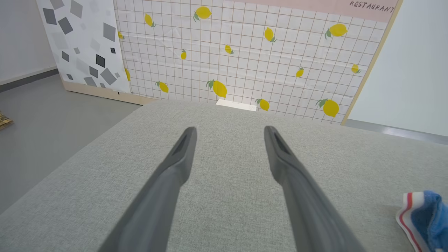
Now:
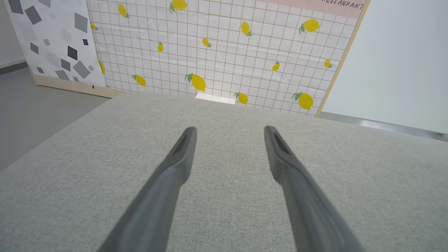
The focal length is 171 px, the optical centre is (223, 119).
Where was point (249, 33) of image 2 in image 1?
[272, 39]
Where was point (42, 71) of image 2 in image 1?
[71, 78]
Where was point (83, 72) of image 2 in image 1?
[109, 79]
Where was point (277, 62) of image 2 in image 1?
[301, 68]
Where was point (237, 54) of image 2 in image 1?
[259, 61]
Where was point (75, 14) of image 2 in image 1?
[104, 24]
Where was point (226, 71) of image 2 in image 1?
[248, 77]
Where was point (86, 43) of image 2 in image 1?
[113, 51]
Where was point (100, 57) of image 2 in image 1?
[126, 65]
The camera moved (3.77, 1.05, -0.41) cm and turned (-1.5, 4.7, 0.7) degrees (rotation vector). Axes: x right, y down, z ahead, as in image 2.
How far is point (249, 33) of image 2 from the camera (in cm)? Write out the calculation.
Match in image 1: (272, 39)
Lens distortion: small
With the camera's turn undone = (272, 39) rotated by (1.5, -4.7, -0.7) degrees = (257, 35)
Disparity in x = 257 - 249 = 8 px, too small to triangulate
Estimated depth ~ 78.2 cm
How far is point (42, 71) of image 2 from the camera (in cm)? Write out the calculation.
Match in image 1: (71, 78)
Lens distortion: too large to triangulate
Estimated depth ~ 105.6 cm
